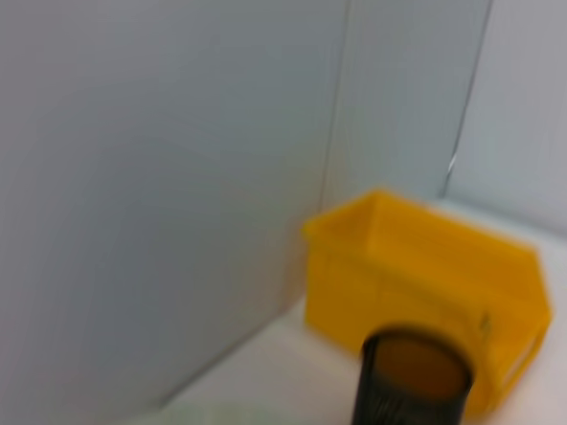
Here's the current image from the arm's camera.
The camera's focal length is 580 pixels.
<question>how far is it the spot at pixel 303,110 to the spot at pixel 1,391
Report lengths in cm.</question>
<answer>34.4 cm</answer>
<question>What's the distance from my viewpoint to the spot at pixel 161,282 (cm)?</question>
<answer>46.9 cm</answer>
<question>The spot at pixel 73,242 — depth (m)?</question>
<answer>0.384 m</answer>
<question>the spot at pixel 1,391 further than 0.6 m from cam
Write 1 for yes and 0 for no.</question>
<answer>0</answer>
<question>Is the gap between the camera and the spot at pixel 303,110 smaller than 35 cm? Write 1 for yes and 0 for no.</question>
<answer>0</answer>
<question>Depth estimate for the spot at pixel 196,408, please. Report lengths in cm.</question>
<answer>44.5 cm</answer>
